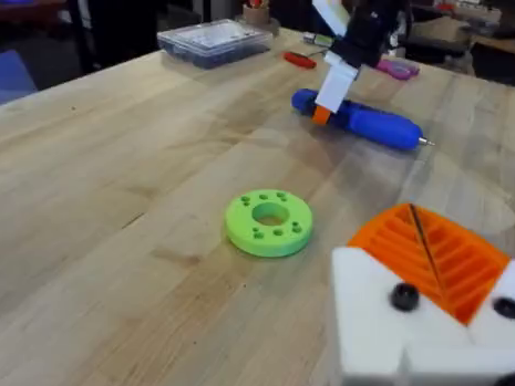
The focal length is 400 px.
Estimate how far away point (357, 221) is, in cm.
44.9
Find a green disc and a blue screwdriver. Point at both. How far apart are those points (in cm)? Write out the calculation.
Green disc: at (268, 215), depth ~ 42.9 cm
Blue screwdriver: at (384, 127), depth ~ 56.7 cm
Gap across the image ~ 19.0 cm
Depth gap = 56.7 - 42.9 = 13.8 cm
Total distance = sqrt(gap across the image**2 + depth gap**2) = sqrt(19.0**2 + 13.8**2) = 23.5 cm
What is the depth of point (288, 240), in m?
0.384
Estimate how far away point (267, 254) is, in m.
0.384
